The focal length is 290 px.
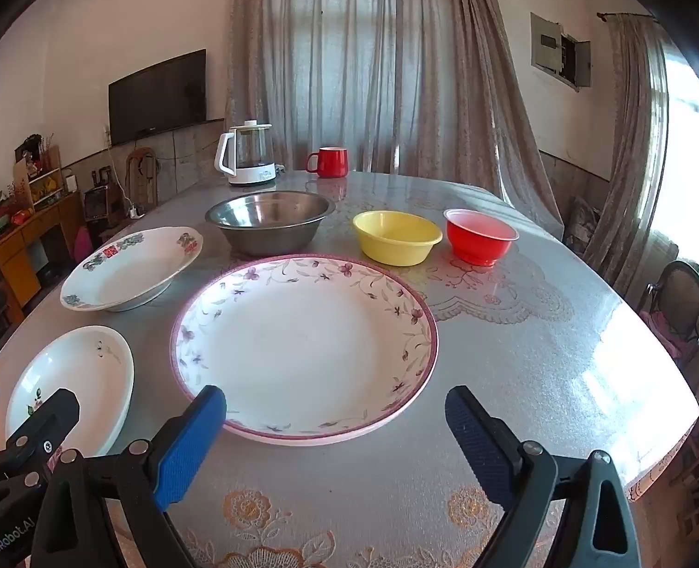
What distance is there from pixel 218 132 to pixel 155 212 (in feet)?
5.276

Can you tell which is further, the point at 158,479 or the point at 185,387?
the point at 185,387

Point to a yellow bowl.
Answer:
(397,237)

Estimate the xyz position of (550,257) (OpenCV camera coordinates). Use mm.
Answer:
(381, -57, 440)

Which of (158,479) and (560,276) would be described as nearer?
(158,479)

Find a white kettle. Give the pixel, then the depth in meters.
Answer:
[248, 153], 0.661 meters

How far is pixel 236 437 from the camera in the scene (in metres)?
0.149

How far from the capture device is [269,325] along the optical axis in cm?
23.5

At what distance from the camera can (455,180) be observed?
69.39 inches

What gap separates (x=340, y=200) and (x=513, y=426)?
529mm

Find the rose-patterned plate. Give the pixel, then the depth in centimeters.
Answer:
[99,383], 15.1 centimeters

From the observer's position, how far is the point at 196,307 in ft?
0.722

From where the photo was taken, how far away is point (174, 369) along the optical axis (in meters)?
0.153

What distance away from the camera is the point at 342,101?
5.274 feet

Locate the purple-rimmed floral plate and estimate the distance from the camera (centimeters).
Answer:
(305, 347), 21.8 centimeters

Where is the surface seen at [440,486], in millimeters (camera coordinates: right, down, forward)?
(55, 117, 129)

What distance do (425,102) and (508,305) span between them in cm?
182.6

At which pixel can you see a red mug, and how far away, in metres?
[330,161], 0.757 metres

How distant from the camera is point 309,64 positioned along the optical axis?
145.8 centimetres

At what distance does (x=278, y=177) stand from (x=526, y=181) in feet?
5.730

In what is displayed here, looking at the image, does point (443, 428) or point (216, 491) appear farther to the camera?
point (443, 428)

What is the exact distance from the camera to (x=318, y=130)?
5.614 feet

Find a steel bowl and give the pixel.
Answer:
(270, 227)
